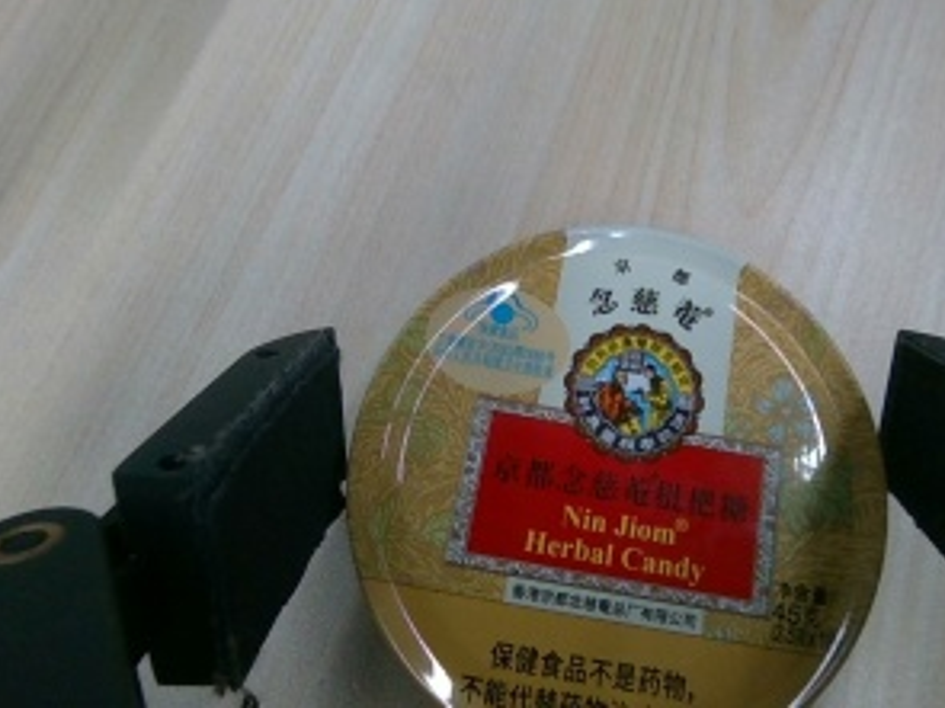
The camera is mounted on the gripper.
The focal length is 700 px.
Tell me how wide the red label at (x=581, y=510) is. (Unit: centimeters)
1.4 cm
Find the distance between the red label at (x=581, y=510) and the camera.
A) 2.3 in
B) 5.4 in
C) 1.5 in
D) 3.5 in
D) 3.5 in
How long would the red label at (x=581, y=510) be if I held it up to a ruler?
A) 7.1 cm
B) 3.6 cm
B) 3.6 cm
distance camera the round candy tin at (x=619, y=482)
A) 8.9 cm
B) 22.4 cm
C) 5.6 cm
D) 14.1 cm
A) 8.9 cm
